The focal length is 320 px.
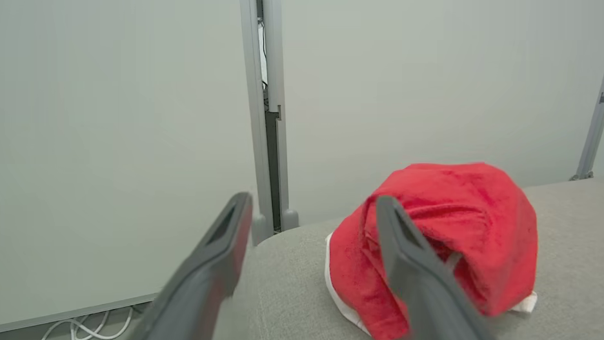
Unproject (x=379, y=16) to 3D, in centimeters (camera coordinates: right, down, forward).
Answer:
(16.9, -33.4, 69.7)

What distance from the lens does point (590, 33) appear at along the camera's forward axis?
0.866 meters

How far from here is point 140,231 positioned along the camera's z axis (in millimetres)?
708

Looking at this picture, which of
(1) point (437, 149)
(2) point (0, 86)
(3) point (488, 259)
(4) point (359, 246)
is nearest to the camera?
(3) point (488, 259)

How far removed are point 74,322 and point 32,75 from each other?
0.584 m

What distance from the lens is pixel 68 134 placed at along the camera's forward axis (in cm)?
61.2

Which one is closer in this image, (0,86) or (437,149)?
(0,86)

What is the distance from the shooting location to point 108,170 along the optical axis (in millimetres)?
651

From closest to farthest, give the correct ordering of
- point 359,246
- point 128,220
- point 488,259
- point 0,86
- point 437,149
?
point 488,259
point 359,246
point 0,86
point 128,220
point 437,149

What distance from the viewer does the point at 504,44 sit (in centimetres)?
80.2

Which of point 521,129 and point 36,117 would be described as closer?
point 36,117

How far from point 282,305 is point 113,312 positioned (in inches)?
27.28

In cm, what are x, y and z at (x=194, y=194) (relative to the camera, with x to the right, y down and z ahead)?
(-24.1, 5.7, 71.7)

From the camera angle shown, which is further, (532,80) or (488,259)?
(532,80)

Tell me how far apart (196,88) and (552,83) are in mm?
978

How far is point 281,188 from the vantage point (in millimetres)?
777

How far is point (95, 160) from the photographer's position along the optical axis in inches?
25.14

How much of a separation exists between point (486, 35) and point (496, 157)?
1.159ft

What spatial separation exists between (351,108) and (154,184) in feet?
1.540

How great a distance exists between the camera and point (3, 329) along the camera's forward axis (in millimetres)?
683

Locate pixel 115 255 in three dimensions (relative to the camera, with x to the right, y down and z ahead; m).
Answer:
(-0.416, 0.191, 0.708)

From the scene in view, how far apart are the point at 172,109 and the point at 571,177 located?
1.285 m

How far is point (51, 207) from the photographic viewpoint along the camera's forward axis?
0.641 metres
